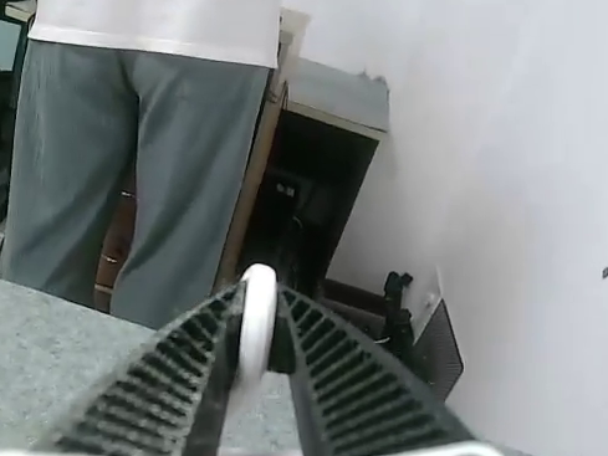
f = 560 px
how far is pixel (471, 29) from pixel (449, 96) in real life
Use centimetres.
Roughly 20.0cm in a straight line.

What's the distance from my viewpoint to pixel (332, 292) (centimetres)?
Close to 196.8cm.

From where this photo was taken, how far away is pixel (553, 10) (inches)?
53.0in or so.

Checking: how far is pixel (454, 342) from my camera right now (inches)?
I'd estimate 56.7in.

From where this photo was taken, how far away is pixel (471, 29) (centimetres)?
Around 161.0cm.

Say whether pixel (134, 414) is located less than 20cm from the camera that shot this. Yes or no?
yes

